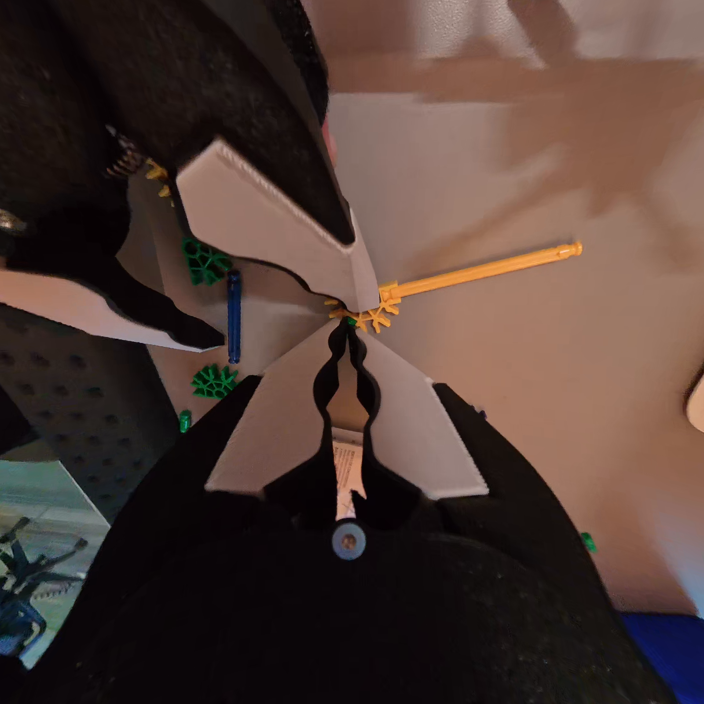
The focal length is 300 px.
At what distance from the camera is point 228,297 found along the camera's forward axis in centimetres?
15.6

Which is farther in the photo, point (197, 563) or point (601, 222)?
point (601, 222)

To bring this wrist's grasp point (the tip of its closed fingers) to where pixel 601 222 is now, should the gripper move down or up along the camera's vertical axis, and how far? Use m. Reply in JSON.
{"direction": "up", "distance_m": 0.040}

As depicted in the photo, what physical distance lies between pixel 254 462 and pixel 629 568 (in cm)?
33.9

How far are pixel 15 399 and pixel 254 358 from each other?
0.526ft

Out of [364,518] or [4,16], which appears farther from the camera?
[364,518]

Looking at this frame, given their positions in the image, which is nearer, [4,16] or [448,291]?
[4,16]

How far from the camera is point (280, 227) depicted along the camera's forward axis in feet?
0.231

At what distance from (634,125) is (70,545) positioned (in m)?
3.231

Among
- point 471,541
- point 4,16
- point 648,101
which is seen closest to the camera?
point 4,16

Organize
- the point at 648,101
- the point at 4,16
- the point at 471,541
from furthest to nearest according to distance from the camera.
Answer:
the point at 648,101
the point at 471,541
the point at 4,16

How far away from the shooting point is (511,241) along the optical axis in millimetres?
132

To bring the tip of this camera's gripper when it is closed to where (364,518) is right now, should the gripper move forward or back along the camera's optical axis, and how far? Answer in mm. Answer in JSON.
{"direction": "forward", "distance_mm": 64}

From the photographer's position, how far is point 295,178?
59mm

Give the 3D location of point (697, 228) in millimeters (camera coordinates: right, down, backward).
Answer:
(143, -51, -122)

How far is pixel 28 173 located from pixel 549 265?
16.7cm

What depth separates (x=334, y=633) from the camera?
4.1cm

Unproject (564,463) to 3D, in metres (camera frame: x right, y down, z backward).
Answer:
(0.139, 0.073, -0.193)

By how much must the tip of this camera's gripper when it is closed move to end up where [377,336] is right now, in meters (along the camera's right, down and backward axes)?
(0.014, 0.006, -0.011)

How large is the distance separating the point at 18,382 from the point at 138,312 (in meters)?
0.151

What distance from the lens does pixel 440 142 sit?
0.117m

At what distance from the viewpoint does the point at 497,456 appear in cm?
7.1

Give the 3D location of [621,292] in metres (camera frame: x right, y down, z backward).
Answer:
(0.126, -0.028, -0.138)

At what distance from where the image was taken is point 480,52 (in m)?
0.103

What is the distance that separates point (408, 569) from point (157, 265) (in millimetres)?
175

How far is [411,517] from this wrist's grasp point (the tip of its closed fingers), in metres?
0.106

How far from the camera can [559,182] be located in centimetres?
11.9
